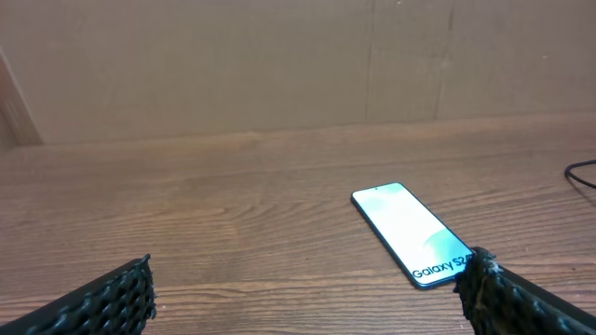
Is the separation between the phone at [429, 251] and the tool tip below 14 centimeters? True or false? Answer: False
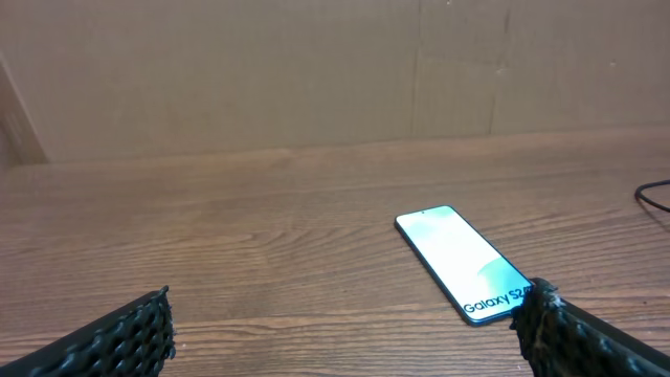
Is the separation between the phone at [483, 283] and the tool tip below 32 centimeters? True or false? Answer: True
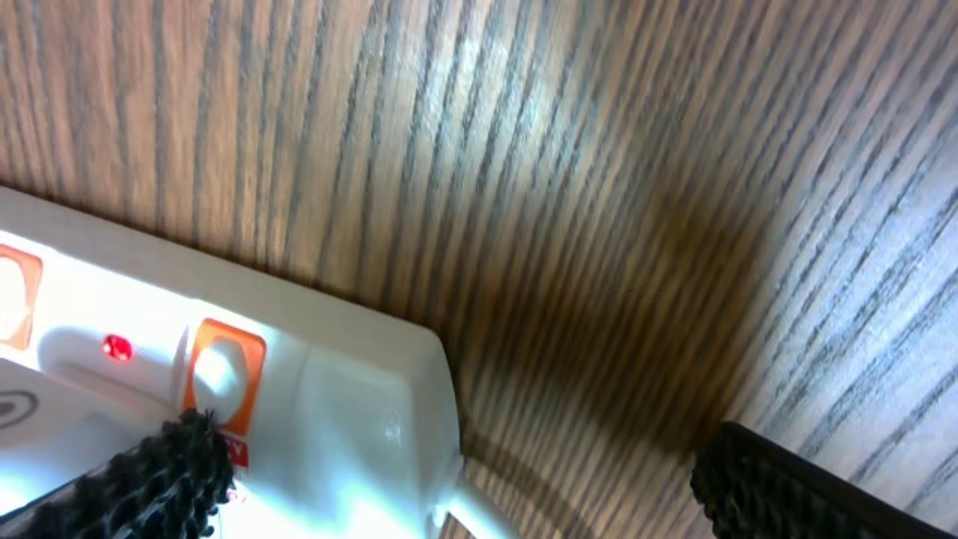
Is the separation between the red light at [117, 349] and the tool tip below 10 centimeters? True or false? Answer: True
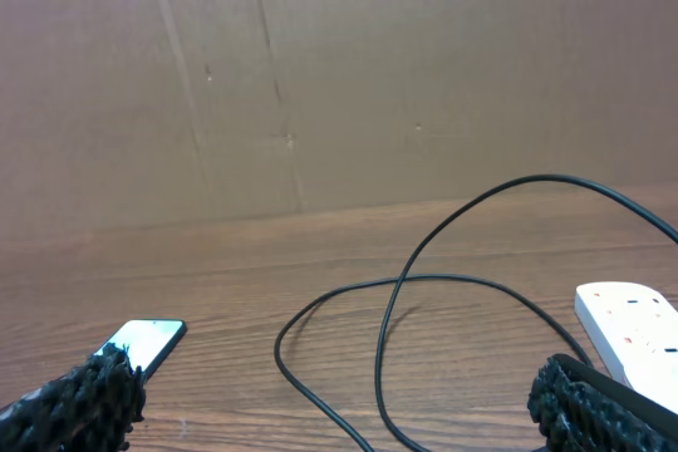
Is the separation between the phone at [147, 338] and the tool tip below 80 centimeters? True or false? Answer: True
